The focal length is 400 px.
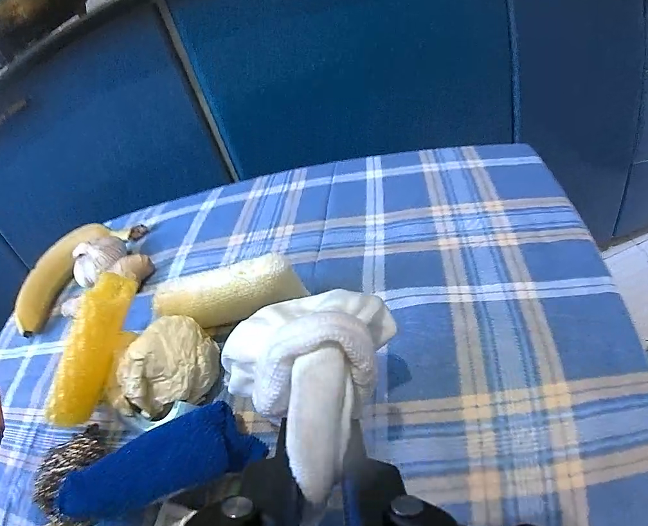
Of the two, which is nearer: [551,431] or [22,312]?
[551,431]

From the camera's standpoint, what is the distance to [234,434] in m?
0.161

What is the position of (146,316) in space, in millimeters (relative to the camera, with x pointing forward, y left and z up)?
(267, 130, -36)

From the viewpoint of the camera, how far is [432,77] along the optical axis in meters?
0.521

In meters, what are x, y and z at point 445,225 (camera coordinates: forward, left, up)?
(0.258, -0.082, 0.027)

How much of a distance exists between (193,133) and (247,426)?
1.413 ft

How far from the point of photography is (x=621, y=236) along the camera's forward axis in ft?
2.814

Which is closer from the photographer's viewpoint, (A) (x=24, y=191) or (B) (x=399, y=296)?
(B) (x=399, y=296)

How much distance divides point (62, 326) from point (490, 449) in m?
0.342

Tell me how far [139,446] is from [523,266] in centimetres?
22.3

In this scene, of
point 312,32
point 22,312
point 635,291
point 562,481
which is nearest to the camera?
point 562,481

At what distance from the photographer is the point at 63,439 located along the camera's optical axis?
200 mm

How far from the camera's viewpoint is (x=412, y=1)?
1.455 ft

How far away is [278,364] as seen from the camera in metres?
0.125

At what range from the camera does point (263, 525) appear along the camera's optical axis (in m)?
0.067

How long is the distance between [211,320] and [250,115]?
375 millimetres

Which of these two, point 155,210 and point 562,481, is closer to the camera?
point 562,481

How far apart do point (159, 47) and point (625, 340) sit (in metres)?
0.539

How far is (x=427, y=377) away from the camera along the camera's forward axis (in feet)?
0.582

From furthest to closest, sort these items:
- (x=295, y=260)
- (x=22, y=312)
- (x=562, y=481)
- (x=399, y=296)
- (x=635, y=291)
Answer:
(x=635, y=291) → (x=22, y=312) → (x=295, y=260) → (x=399, y=296) → (x=562, y=481)

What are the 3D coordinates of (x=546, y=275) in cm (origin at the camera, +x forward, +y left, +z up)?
(20.6, -13.0, -0.3)

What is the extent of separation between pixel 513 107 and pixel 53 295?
699 millimetres

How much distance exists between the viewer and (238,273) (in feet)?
0.642
